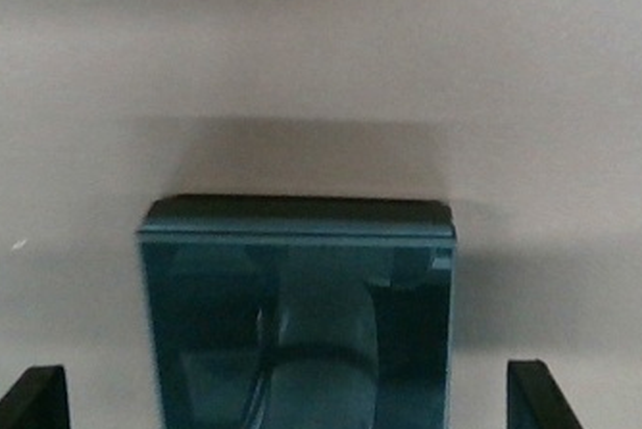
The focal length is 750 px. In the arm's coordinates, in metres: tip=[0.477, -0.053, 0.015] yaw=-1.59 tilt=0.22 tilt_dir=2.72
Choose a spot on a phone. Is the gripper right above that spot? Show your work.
Phone: at (298, 354)
Going straight down, the gripper lands at: (293, 349)
Offset right in the image ≈ 0.001 m
Offset up in the image ≈ -0.001 m
Image right, in the arm's axes = (cos(yaw), sin(yaw)) = (cos(-1.59), sin(-1.59)) = (-0.019, -1.000)
Image up, in the arm's axes = (-sin(yaw), cos(yaw)) = (1.000, -0.019)
Move = offset right * image right + offset up * image up = 0.001 * (-0.019, -1.000) + (-0.001) * (1.000, -0.019) = (-0.001, -0.001) m
Goal = tip + move = (0.477, -0.053) + (-0.001, -0.001) = (0.476, -0.054) m
Distance to move = sqrt((-0.001)^2 + (-0.001)^2) = 0.001 m
Lined up (within 0.02 m)? 0.001 < 0.02, so yes
